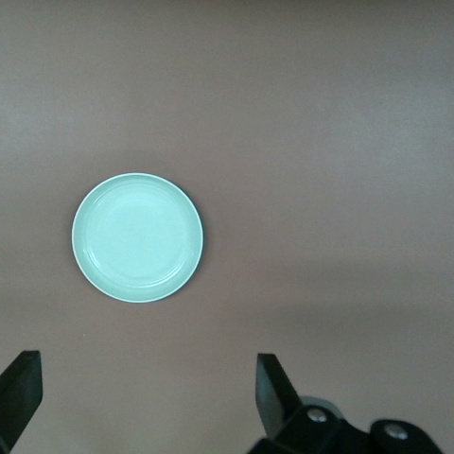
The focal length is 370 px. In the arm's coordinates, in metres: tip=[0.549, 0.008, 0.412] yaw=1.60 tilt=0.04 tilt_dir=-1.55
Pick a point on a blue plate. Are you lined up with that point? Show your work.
Blue plate: at (137, 236)
Where the gripper would land: (177, 236)
Gap right in the image ~ -0.061 m
Gap up in the image ~ 0.000 m
Image right, in the arm's axes = (cos(yaw), sin(yaw)) = (cos(1.60), sin(1.60)) = (-0.029, 1.000)
Image up, in the arm's axes = (-sin(yaw), cos(yaw)) = (-1.000, -0.029)
Move = gap right * image right + gap up * image up = -0.061 * (-0.029, 1.000) + 0.000 * (-1.000, -0.029) = (0.002, -0.061) m
Goal = tip + move = (0.549, 0.008) + (0.002, -0.061) = (0.551, -0.053) m
Distance to move = sqrt(0.002**2 + (-0.061)**2) = 0.061 m
Lined up (within 0.02 m)? 0.061 >= 0.02, so no
